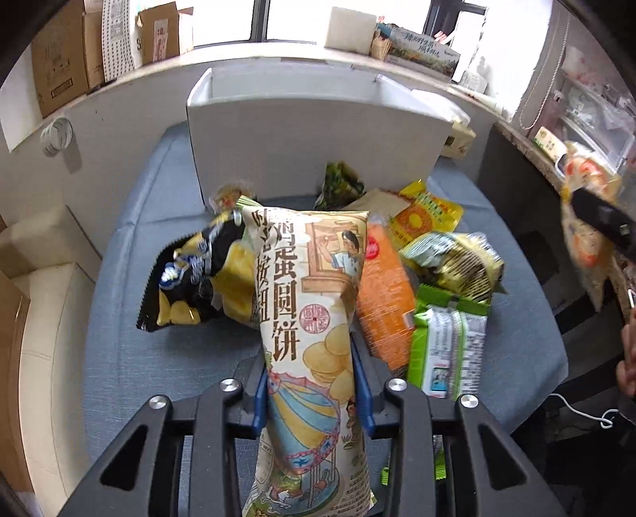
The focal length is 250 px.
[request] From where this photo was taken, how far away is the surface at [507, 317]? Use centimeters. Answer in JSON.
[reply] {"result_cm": 21.9}
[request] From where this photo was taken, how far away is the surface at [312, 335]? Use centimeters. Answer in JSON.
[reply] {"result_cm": 8.7}
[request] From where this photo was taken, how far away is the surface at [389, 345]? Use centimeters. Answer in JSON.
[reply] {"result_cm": 16.9}
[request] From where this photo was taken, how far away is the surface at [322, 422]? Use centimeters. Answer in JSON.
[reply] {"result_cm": 7.5}
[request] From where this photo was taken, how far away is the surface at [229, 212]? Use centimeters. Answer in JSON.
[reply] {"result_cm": 16.7}
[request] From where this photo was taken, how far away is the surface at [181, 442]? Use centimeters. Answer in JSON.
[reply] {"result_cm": 6.0}
